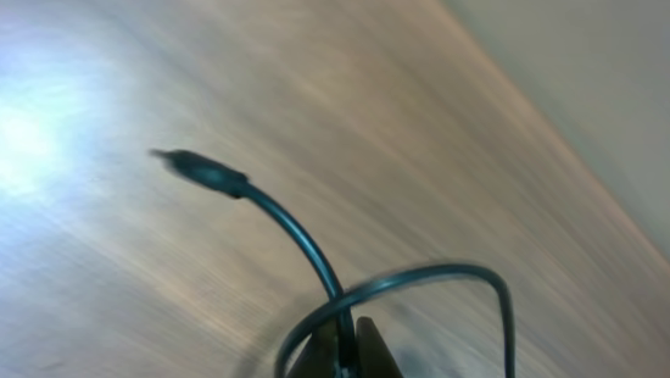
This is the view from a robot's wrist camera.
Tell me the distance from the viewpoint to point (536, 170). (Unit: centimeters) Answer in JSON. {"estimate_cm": 43}
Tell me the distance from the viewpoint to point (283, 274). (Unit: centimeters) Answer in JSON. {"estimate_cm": 29}
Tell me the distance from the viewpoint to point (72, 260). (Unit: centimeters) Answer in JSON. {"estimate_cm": 24}
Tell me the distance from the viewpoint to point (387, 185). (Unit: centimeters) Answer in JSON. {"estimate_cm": 35}
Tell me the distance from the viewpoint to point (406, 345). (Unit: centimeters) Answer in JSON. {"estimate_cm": 33}
